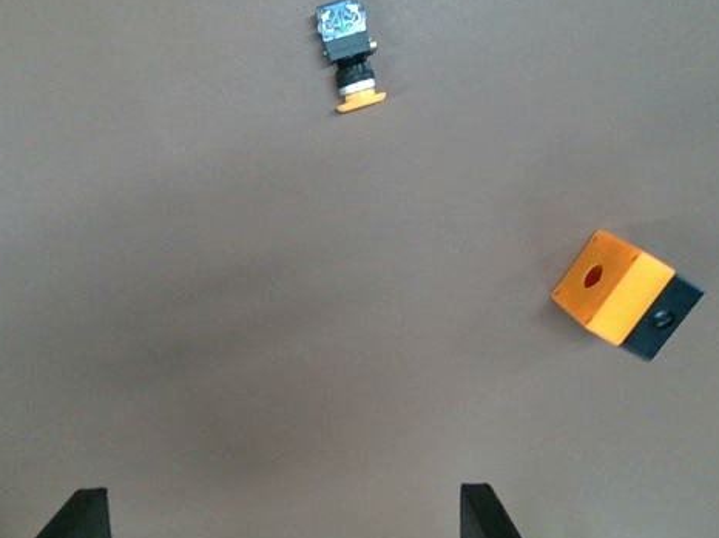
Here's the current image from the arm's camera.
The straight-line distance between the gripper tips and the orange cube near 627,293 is 38.5 centimeters.
